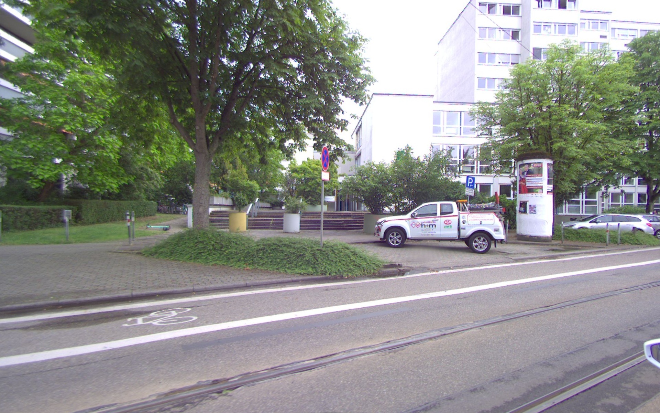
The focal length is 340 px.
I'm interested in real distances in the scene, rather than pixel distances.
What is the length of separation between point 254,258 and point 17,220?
41.4 ft

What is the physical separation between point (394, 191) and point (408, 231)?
4953mm

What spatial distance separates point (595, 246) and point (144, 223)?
74.3 ft

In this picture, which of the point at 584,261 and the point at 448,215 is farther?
the point at 448,215

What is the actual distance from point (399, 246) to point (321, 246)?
5.44 metres

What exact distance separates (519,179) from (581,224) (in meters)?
6.50

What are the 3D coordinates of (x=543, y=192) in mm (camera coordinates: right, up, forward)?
(10217, 740, 16368)

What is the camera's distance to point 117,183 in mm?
21303

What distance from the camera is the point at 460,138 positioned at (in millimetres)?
34052

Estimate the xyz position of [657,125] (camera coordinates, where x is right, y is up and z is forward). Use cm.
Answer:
(2177, 536, 2269)

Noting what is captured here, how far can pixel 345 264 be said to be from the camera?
27.3 feet

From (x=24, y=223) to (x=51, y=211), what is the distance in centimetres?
142

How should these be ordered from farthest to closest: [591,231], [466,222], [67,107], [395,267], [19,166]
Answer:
[591,231] > [19,166] > [67,107] > [466,222] > [395,267]

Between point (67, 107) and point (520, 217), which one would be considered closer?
point (67, 107)

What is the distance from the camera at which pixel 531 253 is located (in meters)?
12.2

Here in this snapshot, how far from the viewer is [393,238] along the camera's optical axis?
13.2 meters

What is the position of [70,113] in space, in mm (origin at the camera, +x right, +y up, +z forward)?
(-11319, 3968, 14650)

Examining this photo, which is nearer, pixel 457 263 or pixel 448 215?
pixel 457 263

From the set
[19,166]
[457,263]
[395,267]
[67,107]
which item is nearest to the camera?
[395,267]

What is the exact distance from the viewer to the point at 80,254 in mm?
8851

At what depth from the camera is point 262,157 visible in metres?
13.1

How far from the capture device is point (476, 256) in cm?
1098

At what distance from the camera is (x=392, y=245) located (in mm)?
12991
